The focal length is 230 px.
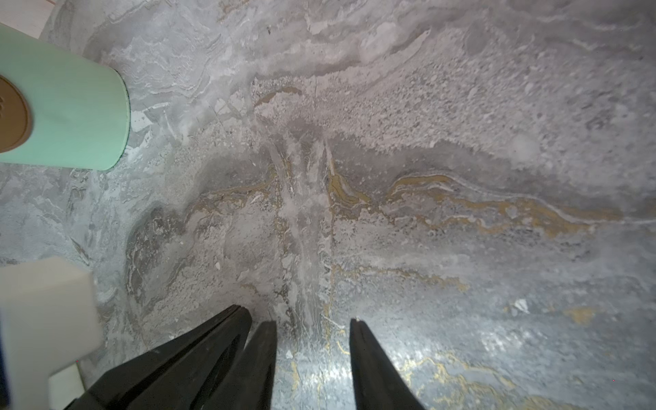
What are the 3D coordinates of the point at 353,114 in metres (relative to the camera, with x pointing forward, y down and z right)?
(0.145, -0.051, 0.024)

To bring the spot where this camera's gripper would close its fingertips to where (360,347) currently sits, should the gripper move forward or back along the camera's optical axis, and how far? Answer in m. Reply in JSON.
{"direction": "back", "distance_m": 0.018}

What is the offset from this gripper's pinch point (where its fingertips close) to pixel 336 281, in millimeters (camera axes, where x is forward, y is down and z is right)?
(57, -1, 14)

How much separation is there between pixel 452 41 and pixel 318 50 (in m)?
0.078

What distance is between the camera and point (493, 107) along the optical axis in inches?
4.55

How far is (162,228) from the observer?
0.727 feet

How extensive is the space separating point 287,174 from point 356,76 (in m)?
0.074

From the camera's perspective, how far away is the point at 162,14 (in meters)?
0.213

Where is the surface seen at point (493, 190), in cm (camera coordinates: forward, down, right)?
(11.7, -0.5, 9.1)

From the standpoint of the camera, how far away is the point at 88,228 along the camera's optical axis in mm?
277

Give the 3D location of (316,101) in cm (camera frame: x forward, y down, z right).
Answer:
(15.4, -6.3, 0.1)

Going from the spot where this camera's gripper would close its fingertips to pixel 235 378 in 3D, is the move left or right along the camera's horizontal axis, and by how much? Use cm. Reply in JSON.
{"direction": "left", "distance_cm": 2.3}

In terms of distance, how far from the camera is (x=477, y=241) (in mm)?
120

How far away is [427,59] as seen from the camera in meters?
0.127

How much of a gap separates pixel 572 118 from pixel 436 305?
4.14 inches

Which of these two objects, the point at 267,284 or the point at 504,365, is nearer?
the point at 504,365

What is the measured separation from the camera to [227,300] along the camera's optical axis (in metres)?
0.191

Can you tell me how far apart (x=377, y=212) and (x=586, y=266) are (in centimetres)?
9.5

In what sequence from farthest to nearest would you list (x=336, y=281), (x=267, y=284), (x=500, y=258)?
(x=267, y=284), (x=336, y=281), (x=500, y=258)

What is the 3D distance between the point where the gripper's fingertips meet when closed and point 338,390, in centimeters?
9.1

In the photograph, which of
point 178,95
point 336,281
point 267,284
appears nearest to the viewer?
point 336,281

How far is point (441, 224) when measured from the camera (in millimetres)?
127

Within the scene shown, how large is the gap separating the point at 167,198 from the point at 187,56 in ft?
0.397

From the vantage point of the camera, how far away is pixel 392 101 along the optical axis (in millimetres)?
135

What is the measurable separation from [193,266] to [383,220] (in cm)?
17.1

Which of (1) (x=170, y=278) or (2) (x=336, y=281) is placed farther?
(1) (x=170, y=278)

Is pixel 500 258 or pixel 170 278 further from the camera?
pixel 170 278
